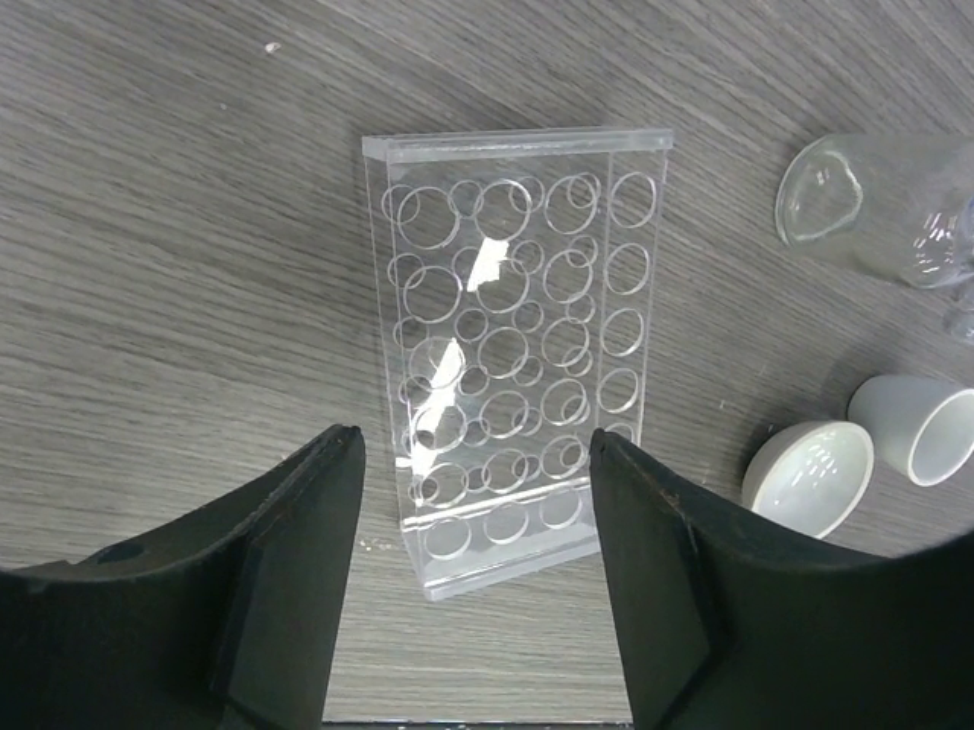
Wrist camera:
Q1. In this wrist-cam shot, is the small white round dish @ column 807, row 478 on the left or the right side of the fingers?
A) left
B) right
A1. B

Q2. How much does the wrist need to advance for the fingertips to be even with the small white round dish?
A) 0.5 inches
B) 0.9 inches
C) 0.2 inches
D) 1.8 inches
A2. D

